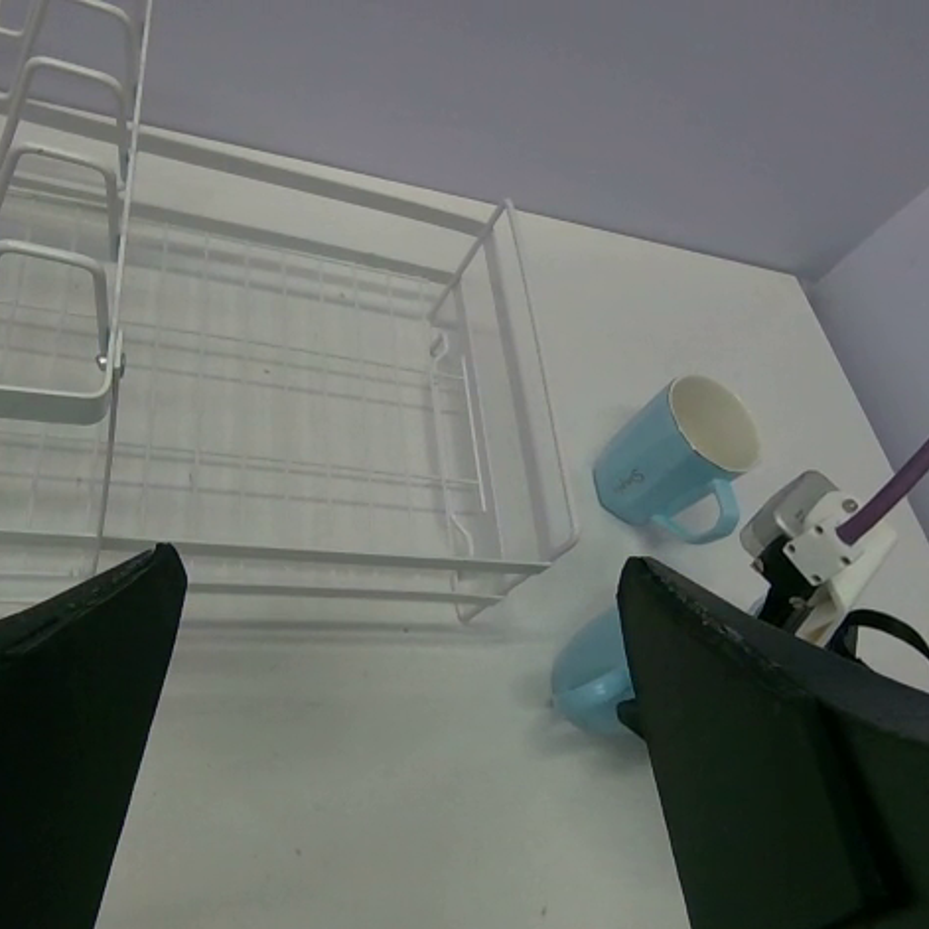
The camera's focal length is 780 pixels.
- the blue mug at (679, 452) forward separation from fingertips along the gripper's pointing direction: 27.0 cm
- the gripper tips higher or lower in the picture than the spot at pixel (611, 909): higher
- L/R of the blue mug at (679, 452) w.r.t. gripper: right
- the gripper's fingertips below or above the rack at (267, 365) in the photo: below
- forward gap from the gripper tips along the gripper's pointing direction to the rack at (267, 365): 32.4 cm
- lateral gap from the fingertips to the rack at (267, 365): left: 11.2 cm
